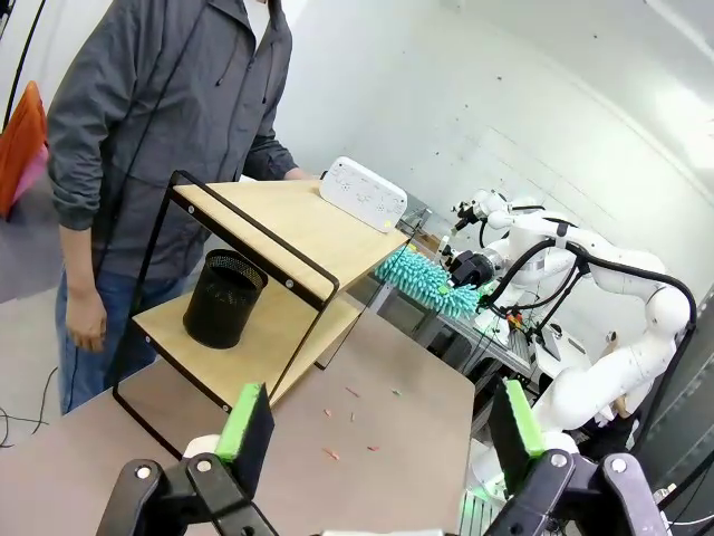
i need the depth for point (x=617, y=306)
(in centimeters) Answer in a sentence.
Point (x=617, y=306) sits 276.1 cm from the camera.
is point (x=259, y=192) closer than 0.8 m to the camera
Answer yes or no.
Yes
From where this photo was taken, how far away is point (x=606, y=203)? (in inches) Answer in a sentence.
The camera sees point (x=606, y=203) at a depth of 108.4 in.
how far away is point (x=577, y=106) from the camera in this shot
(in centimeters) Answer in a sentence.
In camera coordinates, point (x=577, y=106) has a depth of 264.2 cm.
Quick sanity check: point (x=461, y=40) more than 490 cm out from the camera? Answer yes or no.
No
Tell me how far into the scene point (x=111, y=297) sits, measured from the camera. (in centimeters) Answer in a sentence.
Point (x=111, y=297) appears at a camera distance of 69.0 cm.
